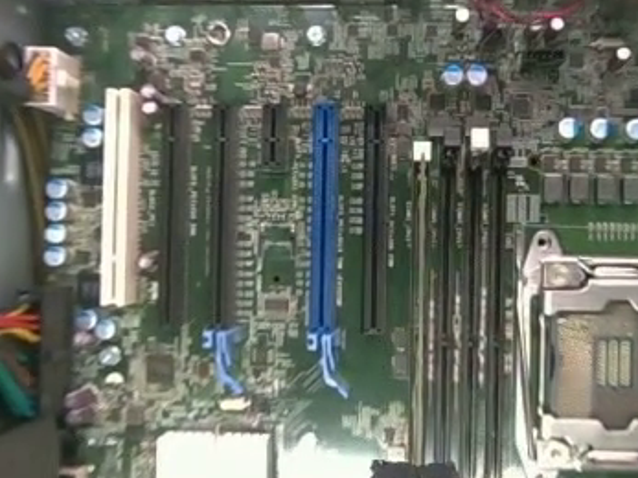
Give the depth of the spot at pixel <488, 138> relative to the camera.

about 26.9 centimeters

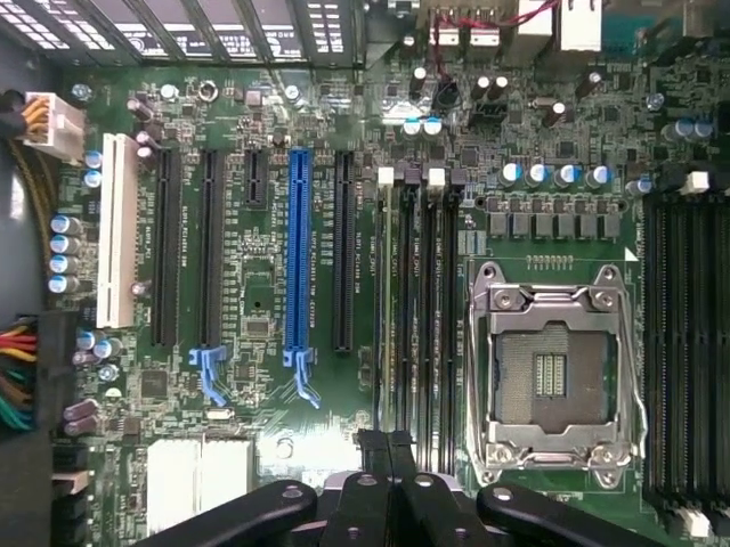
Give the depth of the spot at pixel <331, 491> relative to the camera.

about 9.9 centimeters

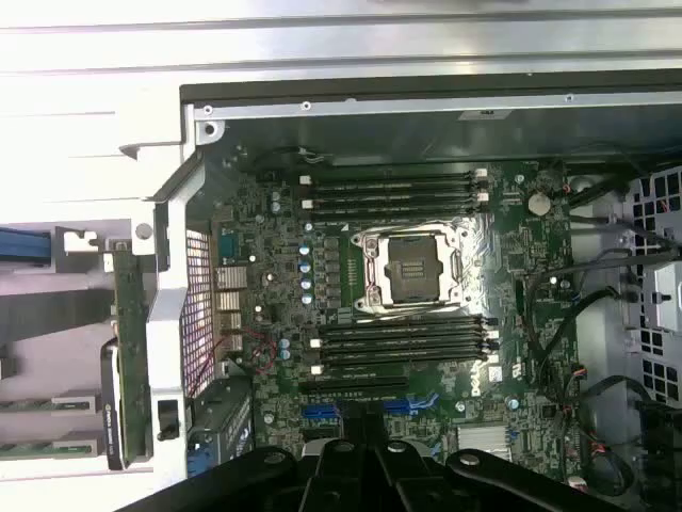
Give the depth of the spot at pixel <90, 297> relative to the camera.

about 35.1 centimeters

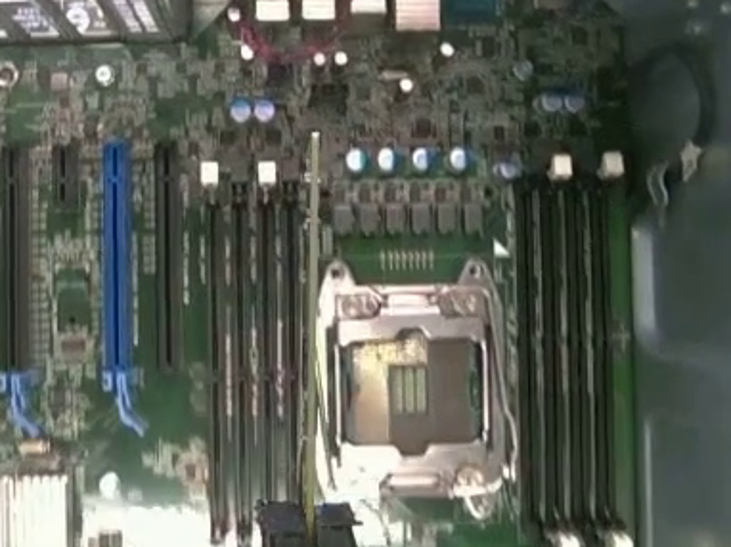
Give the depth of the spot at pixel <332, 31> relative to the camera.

about 30.4 centimeters

